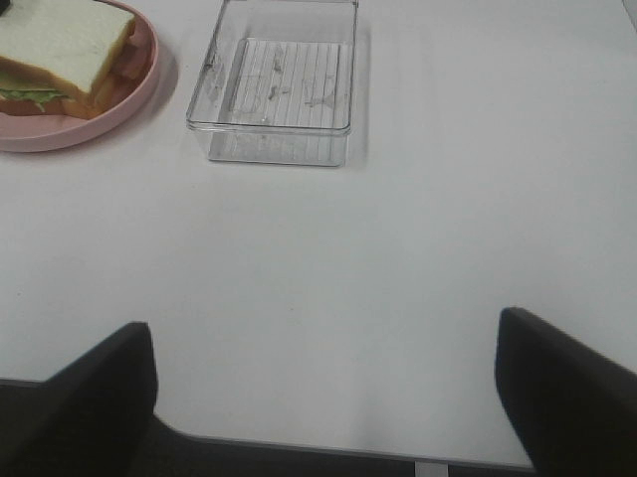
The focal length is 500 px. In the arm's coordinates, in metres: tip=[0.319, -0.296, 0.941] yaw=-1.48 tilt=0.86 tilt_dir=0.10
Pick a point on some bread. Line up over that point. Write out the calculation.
Bread: pixel (61, 44)
Spot straight below the gripper: (315, 435)
Gap right in the picture ≈ -0.227 m
Gap up in the picture ≈ 0.327 m
Picture right, in the arm's axes = (cos(yaw), sin(yaw)) = (cos(-1.48), sin(-1.48)) = (0.091, -0.996)
Picture up, in the arm's axes = (-sin(yaw), cos(yaw)) = (0.996, 0.091)
Move = gap right × picture right + gap up × picture up = -0.227 × (0.091, -0.996) + 0.327 × (0.996, 0.091) = (0.305, 0.256) m
Target = tip + move = (0.319, -0.296) + (0.305, 0.256) = (0.624, -0.040) m
Length of the move = √(0.305² + 0.256²) = 0.398 m
Lined up to begin with (within 0.02 m)? 0.398 ≥ 0.02, so no
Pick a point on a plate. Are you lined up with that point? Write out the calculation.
Plate: pixel (23, 133)
Spot straight below the gripper: (315, 435)
Gap right in the picture ≈ -0.254 m
Gap up in the picture ≈ 0.249 m
Picture right, in the arm's axes = (cos(yaw), sin(yaw)) = (cos(-1.48), sin(-1.48)) = (0.091, -0.996)
Picture up, in the arm's axes = (-sin(yaw), cos(yaw)) = (0.996, 0.091)
Move = gap right × picture right + gap up × picture up = -0.254 × (0.091, -0.996) + 0.249 × (0.996, 0.091) = (0.225, 0.276) m
Target = tip + move = (0.319, -0.296) + (0.225, 0.276) = (0.544, -0.020) m
Length of the move = √(0.225² + 0.276²) = 0.356 m
Lined up (within 0.02 m)? 0.356 ≥ 0.02, so no
